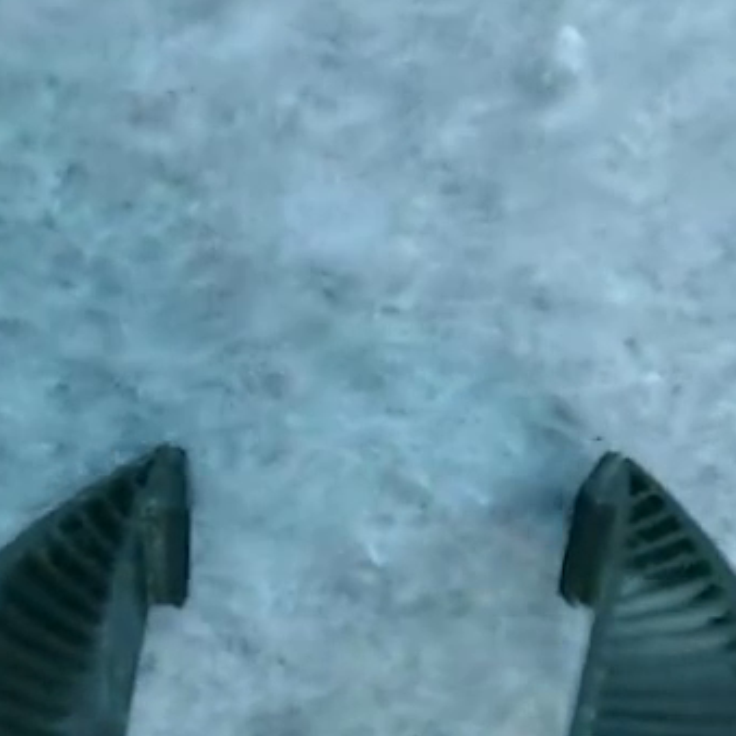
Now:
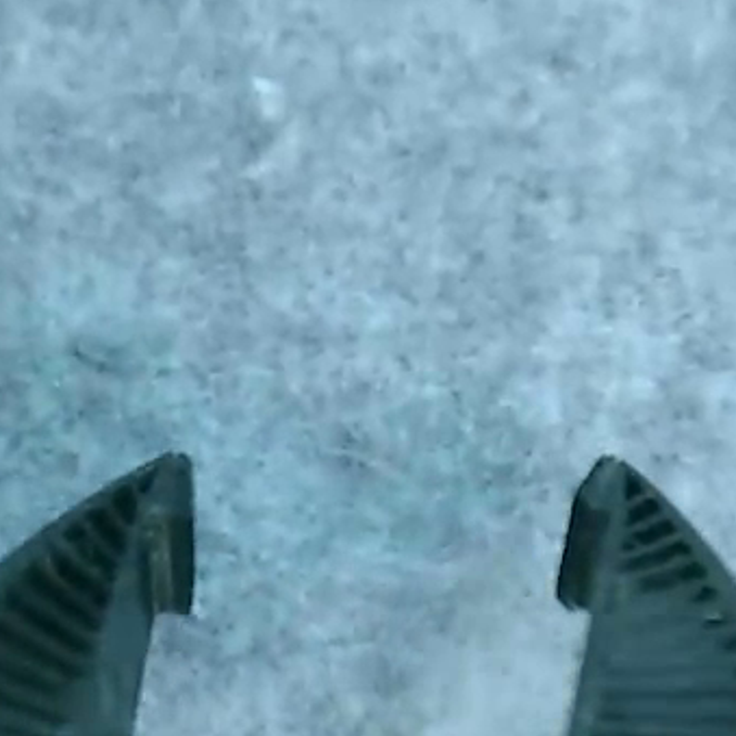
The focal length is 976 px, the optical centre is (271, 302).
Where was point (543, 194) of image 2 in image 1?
out of view
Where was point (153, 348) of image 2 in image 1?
[385, 285]
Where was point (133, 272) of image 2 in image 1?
[382, 202]
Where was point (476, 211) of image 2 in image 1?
out of view
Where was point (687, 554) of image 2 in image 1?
on the gripper
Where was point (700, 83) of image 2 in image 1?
out of view
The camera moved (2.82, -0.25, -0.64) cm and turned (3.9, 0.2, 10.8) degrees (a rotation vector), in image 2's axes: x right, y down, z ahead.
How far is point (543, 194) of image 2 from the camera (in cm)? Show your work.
Same point in image 1: out of view, so can't triangulate
Estimated depth ≈ 12.9 cm
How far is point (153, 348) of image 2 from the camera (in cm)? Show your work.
Same point in image 1: (385, 285)
Lens distortion: small
Corrected for the turn = (385, 285) rotated by (-3.9, -0.2, -10.8) degrees = (383, 330)
Shift in x = 383 − 153 = 230 px
Pixels from centre = 383 − 271 = 112 px
Depth = (focal length × move right − pixels from centre × move ahead) ÷ shift = (976 × 2.82 − 112 × (-0.64)) ÷ 230 = (2752.32 − (-71.68)) ÷ 230 = 2824 ÷ 230 = 12.3 cm
